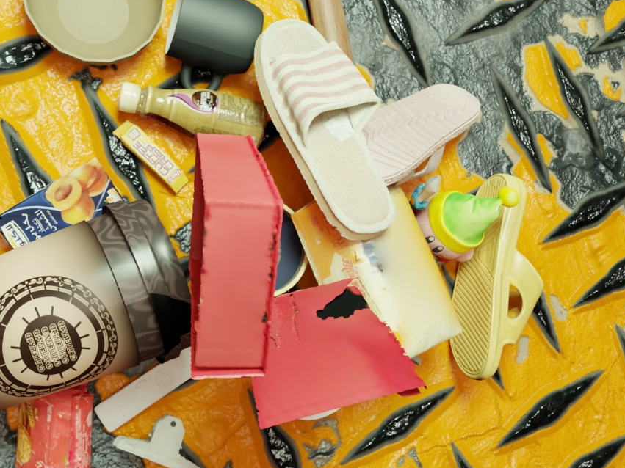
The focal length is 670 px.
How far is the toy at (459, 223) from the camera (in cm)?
81.1
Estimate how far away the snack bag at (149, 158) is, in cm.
77.4
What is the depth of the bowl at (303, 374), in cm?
78.1
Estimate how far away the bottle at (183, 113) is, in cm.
76.9
